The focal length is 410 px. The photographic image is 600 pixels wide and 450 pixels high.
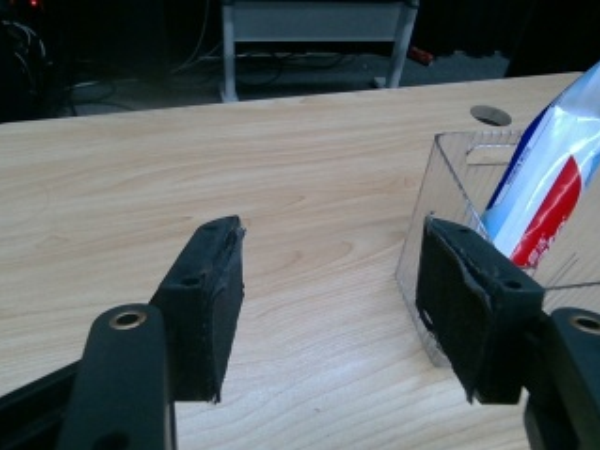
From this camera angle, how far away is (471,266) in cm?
7.9

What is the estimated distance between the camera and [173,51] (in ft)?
5.916

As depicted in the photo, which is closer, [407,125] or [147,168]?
[147,168]

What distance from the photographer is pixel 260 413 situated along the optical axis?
0.744 feet

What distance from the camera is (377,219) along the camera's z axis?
34.7 centimetres

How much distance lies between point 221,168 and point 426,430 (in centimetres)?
26.6

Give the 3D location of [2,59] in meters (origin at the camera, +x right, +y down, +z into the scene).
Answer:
(-0.905, -0.504, 1.217)

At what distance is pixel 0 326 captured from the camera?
24.8 cm

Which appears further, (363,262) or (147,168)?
(147,168)

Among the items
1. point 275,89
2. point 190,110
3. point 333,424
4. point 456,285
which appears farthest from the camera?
point 275,89

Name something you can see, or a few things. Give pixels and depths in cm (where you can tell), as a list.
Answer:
- table (126, 189): 34.7 cm
- red-white-blue pouch (559, 160): 22.4 cm
- clear container (457, 177)

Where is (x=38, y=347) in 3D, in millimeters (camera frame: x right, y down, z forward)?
(-157, 74, 240)

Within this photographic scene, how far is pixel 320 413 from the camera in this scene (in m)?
0.230

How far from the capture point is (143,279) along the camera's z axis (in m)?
0.282

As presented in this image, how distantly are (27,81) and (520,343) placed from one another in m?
1.677

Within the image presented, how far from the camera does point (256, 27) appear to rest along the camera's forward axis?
61.61 inches

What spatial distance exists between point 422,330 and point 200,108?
1.077 feet

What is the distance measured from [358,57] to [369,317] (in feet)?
6.982
